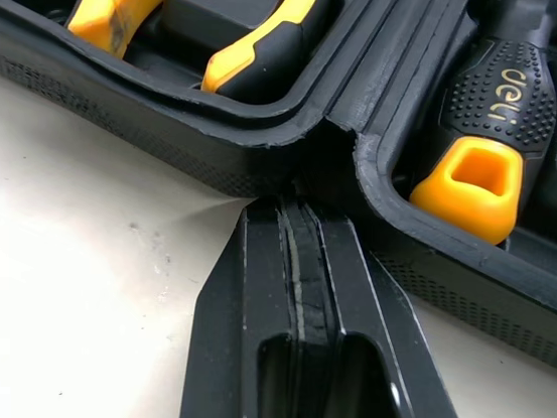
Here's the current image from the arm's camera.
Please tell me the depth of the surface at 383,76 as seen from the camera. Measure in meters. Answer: 0.081
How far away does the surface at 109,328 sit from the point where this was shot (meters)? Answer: 0.086
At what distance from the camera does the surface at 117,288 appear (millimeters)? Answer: 90
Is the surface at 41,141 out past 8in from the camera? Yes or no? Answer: No.
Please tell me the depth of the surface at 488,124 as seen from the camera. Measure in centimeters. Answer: 8.4
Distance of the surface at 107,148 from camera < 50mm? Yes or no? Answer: No.
